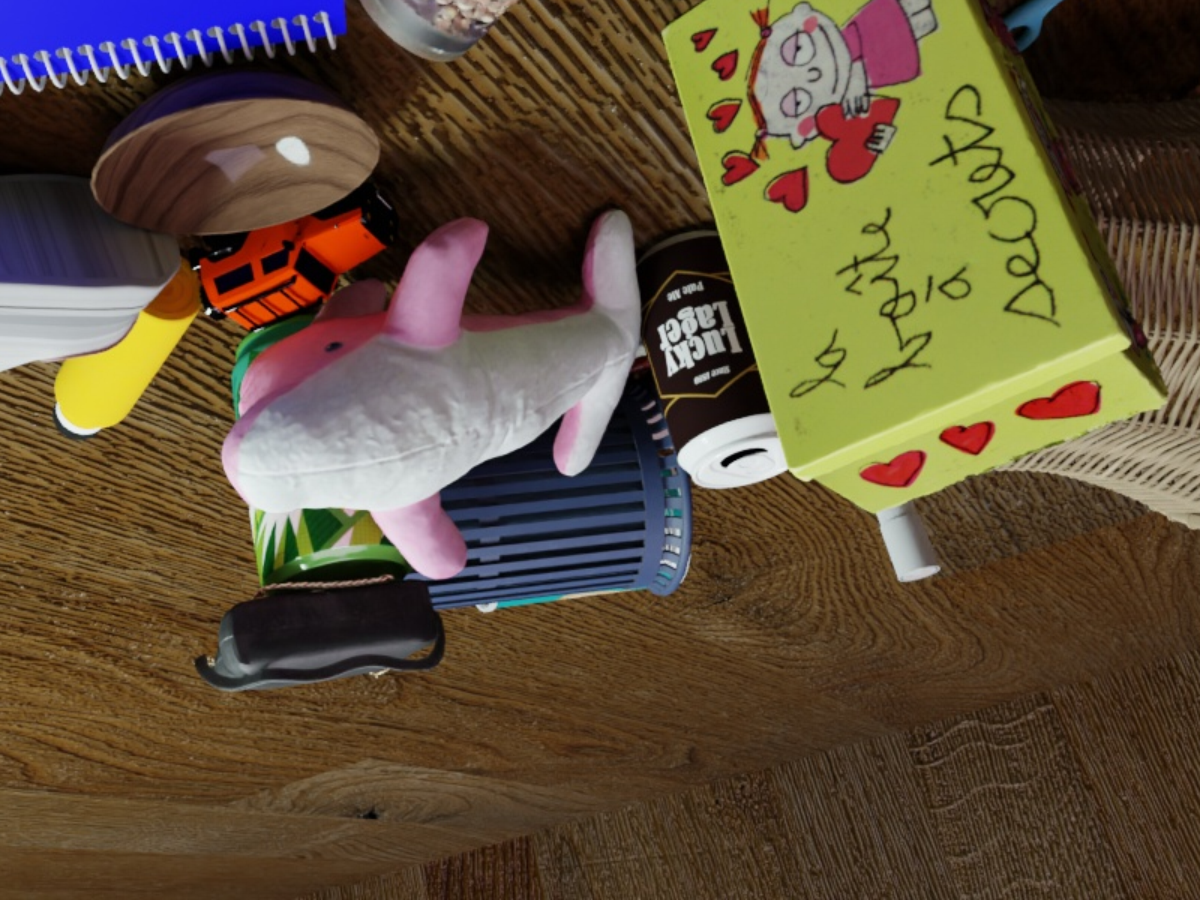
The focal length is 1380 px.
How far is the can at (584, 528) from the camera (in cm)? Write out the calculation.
Opposite edges: (449, 509), (691, 509)
True size ≈ 17.6 cm
Apparent size = 691 − 449 = 242 px
Distance from the camera = focal length × true size / apparent size = 1380 × 17.6 / 242 = 100.4 cm
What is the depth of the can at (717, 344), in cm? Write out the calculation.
Opposite edges: (667, 237), (741, 487)
True size ≈ 14.2 cm
Apparent size = √((741 − 667)² + (487 − 237)²) = 261 px
Distance from the camera = focal length × true size / apparent size = 1380 × 14.2 / 261 = 75.1 cm
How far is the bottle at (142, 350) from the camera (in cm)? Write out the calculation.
Opposite edges: (55, 421), (200, 298)
True size ≈ 9.9 cm
Apparent size = √((200 − 55)² + (421 − 298)²) = 190 px
Distance from the camera = focal length × true size / apparent size = 1380 × 9.9 / 190 = 71.9 cm
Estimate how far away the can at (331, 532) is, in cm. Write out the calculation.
Opposite edges: (247, 334), (342, 586)
True size ≈ 14.7 cm
Apparent size = √((342 − 247)² + (586 − 334)²) = 269 px
Distance from the camera = focal length × true size / apparent size = 1380 × 14.7 / 269 = 75.4 cm
